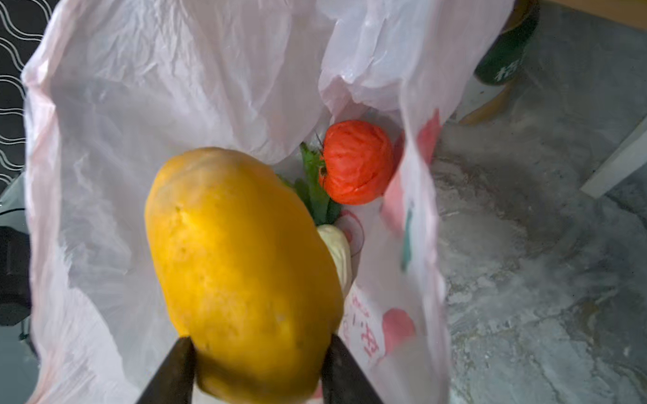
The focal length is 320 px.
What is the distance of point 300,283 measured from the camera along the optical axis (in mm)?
86

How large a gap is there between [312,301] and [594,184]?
0.925 feet

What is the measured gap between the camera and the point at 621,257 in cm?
28.6

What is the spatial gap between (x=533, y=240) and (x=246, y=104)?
0.254 m

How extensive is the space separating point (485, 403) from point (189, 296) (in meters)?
0.273

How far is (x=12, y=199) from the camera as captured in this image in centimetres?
47.4

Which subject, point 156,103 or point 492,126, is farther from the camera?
point 492,126

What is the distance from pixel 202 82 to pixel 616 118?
1.096 feet

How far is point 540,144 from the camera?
317mm

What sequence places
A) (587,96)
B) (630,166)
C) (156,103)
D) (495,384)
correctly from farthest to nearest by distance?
(587,96) > (495,384) > (630,166) > (156,103)

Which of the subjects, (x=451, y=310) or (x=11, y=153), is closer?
(x=451, y=310)

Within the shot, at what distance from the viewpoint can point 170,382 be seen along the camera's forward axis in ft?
0.232

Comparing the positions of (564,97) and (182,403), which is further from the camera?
(564,97)

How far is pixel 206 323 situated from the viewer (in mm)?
82

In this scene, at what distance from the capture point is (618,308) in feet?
0.916

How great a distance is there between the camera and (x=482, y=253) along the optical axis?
304 mm

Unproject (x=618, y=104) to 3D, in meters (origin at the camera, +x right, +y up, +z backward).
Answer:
(0.236, 0.078, -0.312)

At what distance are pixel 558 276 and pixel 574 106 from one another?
138mm

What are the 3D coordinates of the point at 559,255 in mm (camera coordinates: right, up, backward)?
(177, -37, -294)

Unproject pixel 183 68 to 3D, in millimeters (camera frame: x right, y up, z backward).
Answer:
(-77, 69, -157)

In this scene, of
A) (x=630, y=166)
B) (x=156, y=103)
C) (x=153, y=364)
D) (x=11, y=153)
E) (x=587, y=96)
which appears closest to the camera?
(x=156, y=103)

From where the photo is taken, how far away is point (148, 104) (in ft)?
0.533

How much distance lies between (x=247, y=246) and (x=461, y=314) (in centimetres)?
26.0
